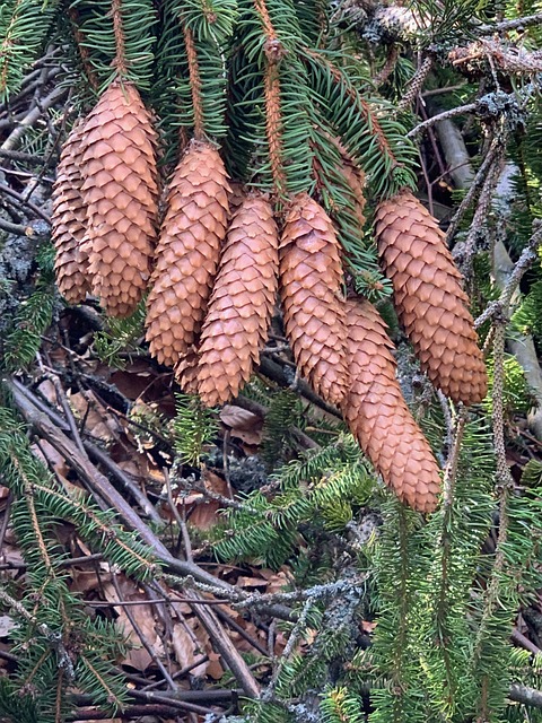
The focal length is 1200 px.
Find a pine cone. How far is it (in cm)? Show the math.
Location: (121, 198)
Edge pixels: (116, 83), (121, 315)
Apparent span = √((121 - 116)² + (315 - 83)²) = 232 px
Physical span ≈ 12.7 cm
Distance from the camera = focal length × physical span / apparent span = 1200 × 12.7 / 232 = 65.7 cm
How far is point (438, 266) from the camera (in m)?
0.708
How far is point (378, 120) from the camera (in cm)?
73.1
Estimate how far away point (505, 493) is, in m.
0.931
